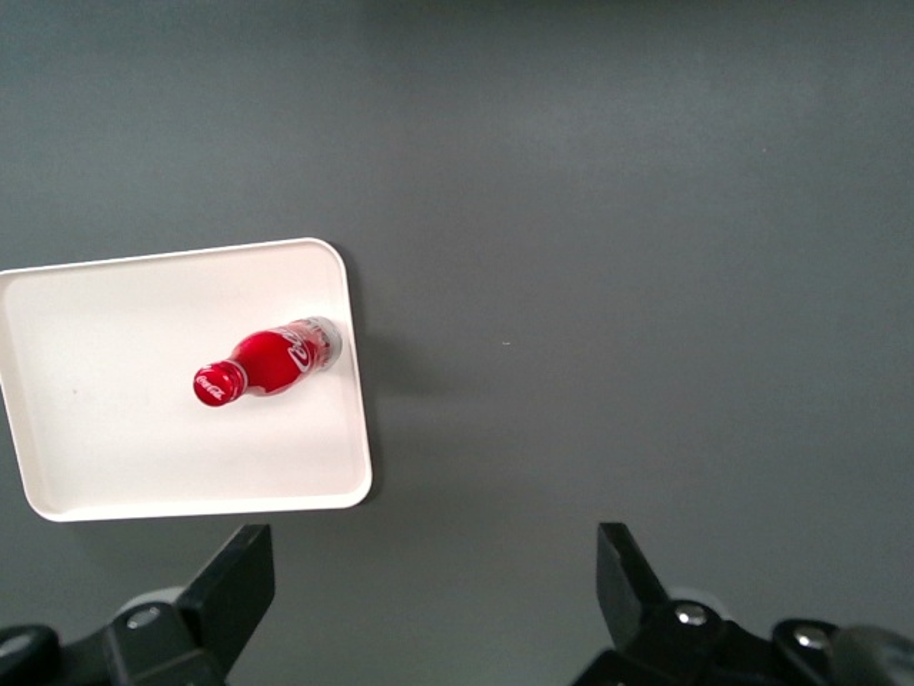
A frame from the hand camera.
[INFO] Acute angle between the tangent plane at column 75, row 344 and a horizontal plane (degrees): 0
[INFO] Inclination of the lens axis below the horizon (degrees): 81
